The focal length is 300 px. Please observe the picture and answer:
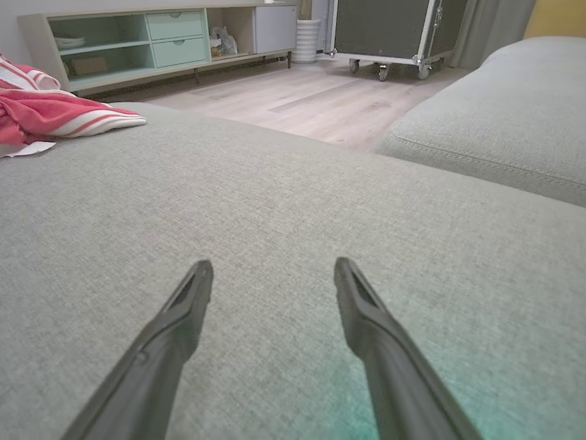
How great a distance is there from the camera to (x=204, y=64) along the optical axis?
219.2cm

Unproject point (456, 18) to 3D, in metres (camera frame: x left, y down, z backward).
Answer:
(-1.335, -1.646, -2.627)

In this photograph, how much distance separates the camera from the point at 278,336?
0.11m

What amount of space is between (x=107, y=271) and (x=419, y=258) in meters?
0.15

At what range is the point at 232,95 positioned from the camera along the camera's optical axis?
2117mm

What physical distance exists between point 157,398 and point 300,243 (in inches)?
4.26

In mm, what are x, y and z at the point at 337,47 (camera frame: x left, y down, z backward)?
(-347, -1371, -2523)

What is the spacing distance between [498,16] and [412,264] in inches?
143.14

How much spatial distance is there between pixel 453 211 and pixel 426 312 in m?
0.09

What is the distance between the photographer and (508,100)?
0.51m

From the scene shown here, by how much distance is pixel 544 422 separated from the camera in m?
0.09

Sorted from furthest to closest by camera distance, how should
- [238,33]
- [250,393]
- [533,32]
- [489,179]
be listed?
[238,33], [533,32], [489,179], [250,393]

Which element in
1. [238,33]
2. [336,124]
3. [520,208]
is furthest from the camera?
[238,33]

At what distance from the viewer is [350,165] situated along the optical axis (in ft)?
0.84

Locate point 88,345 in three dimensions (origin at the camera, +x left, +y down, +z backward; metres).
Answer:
(0.080, 0.049, -0.107)

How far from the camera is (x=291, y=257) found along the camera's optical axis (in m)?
0.15

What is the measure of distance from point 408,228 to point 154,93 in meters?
2.40

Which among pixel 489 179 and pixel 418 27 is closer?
pixel 489 179

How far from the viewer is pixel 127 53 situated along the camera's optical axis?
1.97 m

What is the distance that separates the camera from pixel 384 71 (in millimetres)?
2459

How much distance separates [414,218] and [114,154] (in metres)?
0.25

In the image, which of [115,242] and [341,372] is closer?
[341,372]

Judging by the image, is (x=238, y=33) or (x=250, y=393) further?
(x=238, y=33)
